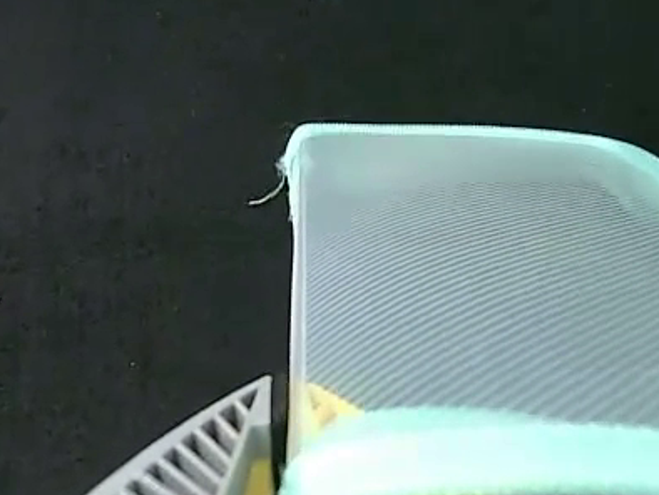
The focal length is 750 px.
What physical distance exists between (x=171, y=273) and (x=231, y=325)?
3.0 centimetres

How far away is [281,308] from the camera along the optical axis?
0.275 m

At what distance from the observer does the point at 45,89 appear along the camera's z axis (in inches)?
11.95

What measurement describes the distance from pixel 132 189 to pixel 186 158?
0.024 m

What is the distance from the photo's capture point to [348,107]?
30.1 cm

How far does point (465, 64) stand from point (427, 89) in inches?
0.76

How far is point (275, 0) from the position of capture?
0.316 m

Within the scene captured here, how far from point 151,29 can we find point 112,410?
0.501 ft

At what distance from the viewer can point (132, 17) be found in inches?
12.34

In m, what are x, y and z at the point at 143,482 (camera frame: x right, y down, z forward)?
(-0.025, 0.031, 0.098)

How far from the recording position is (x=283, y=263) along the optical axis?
281 millimetres

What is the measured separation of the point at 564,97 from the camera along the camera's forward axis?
30.2 centimetres

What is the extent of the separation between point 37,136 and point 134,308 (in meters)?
0.080

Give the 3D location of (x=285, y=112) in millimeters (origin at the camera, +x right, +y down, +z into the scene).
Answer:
(-17, -53, 300)

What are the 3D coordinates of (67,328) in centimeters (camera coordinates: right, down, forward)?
(-9.5, 2.9, 27.3)

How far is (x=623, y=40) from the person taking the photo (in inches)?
12.17

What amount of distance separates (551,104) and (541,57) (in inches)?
0.82

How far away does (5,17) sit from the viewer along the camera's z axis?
31.4 cm
